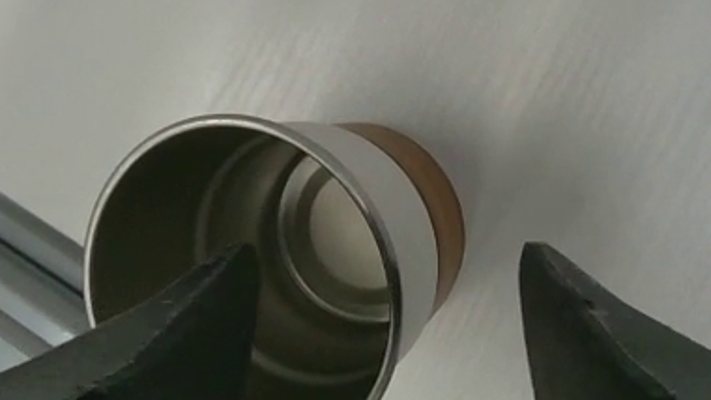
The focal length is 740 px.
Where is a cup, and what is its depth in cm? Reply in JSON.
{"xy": [201, 191], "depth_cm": 19.6}
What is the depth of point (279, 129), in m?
0.150
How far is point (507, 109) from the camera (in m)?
0.220
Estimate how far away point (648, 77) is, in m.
0.207
